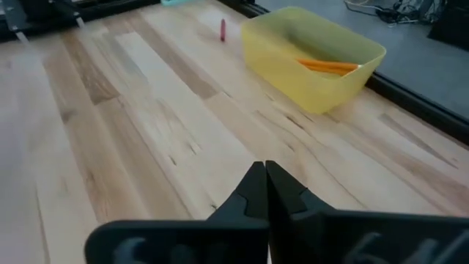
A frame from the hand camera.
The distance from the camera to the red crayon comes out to five hundred seven millimetres.
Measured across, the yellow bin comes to two hundred one millimetres.
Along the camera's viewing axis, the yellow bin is four hundred forty-three millimetres out.
